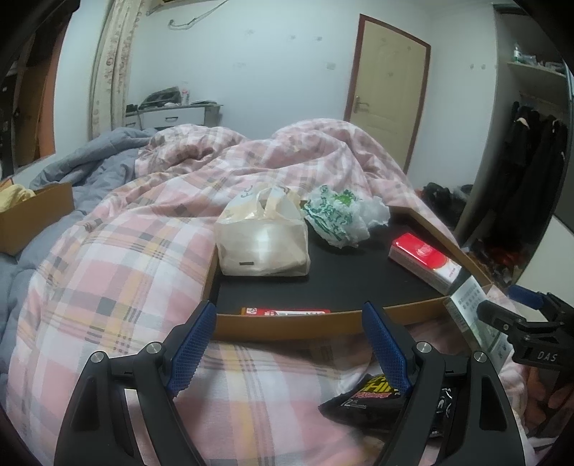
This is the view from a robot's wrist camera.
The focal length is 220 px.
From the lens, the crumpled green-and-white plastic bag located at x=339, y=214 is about 250 mm away.
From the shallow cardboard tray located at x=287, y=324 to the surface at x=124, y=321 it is 107 mm.
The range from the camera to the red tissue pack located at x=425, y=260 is 212 mm.
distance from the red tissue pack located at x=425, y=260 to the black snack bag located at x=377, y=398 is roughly 164 mm
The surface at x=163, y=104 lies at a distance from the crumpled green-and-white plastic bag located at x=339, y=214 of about 1822 mm.
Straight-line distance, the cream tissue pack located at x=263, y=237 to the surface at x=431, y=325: 181 mm.
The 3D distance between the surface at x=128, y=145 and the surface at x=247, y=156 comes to 513 mm.
